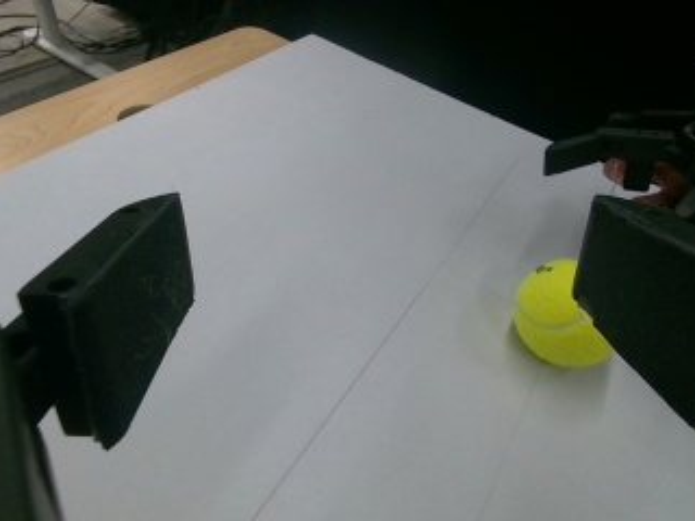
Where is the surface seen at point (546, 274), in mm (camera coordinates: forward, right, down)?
(288, 122, 9)

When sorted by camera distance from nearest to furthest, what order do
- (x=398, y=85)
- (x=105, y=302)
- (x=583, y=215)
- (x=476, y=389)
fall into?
(x=105, y=302) → (x=476, y=389) → (x=583, y=215) → (x=398, y=85)

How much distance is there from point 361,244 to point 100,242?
0.287 metres

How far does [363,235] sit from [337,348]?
0.105m

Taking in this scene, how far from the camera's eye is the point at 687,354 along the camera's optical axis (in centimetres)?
7.4

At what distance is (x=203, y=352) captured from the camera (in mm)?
274

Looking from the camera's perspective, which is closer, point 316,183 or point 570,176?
point 316,183

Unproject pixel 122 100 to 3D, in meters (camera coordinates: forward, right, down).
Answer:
(0.472, -0.225, -0.160)

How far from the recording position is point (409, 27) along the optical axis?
47.51 inches

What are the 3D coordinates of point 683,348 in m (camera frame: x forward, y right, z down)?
(0.075, 0.054, 0.014)

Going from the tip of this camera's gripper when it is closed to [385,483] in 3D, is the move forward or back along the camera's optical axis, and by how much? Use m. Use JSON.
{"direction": "forward", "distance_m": 0.133}

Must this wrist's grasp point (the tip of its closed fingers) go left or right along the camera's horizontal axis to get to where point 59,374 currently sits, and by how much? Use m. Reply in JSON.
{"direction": "left", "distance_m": 0.046}

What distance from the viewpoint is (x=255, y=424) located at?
250mm

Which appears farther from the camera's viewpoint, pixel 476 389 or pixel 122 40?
pixel 122 40

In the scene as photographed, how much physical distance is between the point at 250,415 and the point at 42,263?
168 millimetres

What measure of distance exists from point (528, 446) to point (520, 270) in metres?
0.143

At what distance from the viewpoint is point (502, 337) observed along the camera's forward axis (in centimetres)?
31.8

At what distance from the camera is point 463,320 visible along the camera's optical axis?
0.323 m

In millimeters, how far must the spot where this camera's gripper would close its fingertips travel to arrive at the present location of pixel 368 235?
258

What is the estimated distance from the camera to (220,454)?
0.777ft

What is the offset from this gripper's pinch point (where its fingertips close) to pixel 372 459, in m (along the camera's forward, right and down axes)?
(0.140, 0.007, 0.109)

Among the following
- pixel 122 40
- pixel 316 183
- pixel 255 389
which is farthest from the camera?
pixel 122 40

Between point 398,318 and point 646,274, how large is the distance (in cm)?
23.6

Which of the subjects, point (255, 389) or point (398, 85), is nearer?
point (255, 389)

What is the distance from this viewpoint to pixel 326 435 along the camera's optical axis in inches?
9.95

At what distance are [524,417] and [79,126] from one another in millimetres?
441

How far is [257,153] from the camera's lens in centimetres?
41.3
